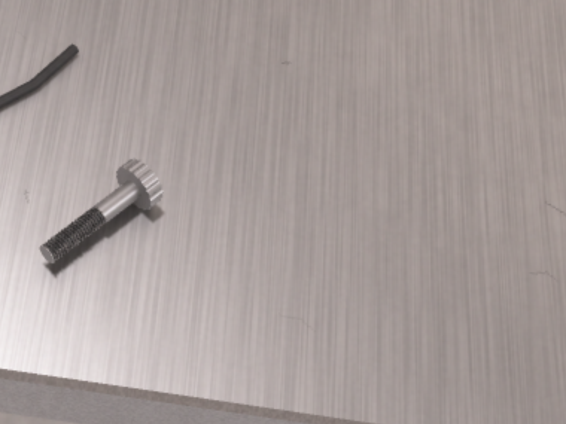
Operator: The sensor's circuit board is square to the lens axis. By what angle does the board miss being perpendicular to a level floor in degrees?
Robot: 58
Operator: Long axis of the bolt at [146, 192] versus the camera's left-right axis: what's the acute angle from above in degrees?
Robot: 47
